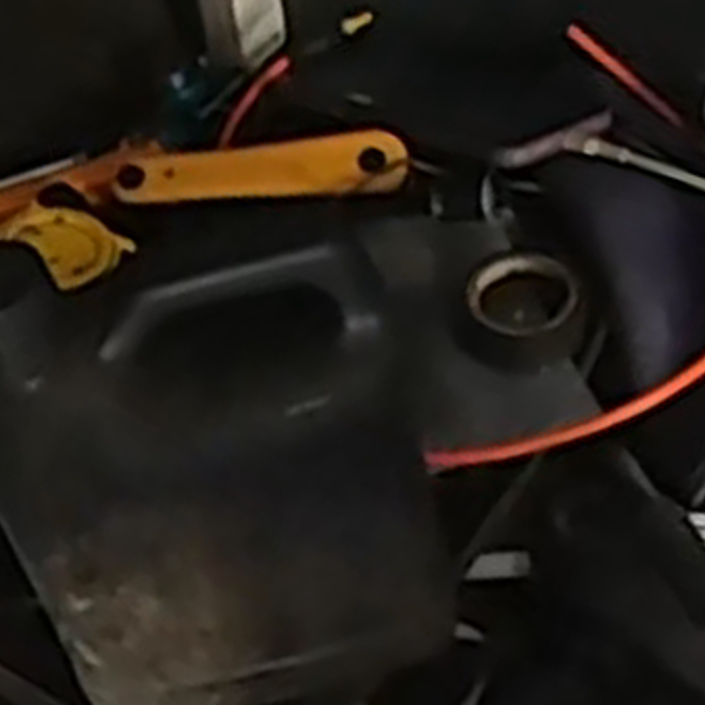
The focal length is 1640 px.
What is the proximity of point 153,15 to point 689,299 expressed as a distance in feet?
0.98

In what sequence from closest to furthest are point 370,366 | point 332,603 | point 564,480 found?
point 370,366 → point 332,603 → point 564,480

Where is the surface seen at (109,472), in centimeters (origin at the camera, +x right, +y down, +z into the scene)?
(-7.2, 3.5, 48.2)

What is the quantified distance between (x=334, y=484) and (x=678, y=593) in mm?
189

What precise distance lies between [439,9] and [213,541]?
1.256 ft

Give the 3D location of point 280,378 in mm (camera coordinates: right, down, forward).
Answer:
(-21, 7, 473)

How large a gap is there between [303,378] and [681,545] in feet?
0.74

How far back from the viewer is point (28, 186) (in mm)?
731

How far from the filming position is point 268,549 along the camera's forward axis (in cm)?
51.3

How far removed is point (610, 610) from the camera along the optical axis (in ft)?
2.06

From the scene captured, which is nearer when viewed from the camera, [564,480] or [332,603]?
[332,603]

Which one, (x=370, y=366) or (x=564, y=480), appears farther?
(x=564, y=480)

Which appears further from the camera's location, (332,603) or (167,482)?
(332,603)

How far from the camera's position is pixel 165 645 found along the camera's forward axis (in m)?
0.54

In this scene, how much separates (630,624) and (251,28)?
382 millimetres

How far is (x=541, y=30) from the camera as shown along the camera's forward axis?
0.78m

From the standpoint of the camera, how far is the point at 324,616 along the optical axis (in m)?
0.54

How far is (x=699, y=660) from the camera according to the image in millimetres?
618

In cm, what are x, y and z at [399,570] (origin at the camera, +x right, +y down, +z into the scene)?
(1.5, 7.0, 53.8)

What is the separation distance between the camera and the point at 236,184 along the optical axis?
726 millimetres

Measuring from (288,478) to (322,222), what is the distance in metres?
0.25

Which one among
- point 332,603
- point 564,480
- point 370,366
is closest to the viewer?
point 370,366

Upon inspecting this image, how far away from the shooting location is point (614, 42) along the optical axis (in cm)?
75.6
